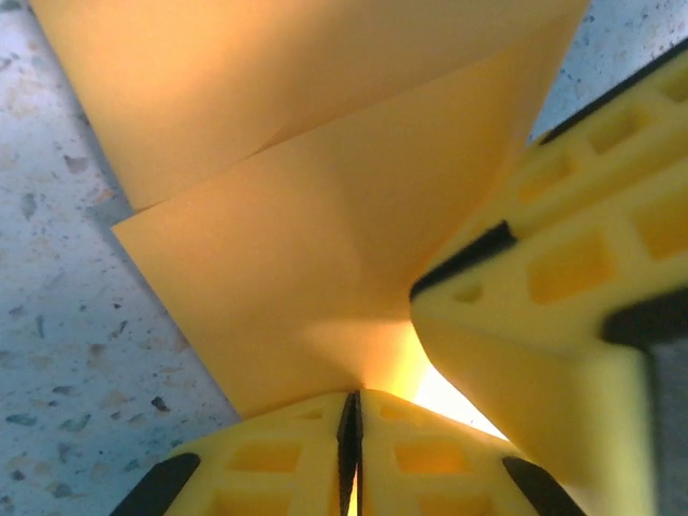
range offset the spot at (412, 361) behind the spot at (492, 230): 1 inch.
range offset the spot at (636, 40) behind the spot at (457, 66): 1 inch.
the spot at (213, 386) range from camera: 3 inches.
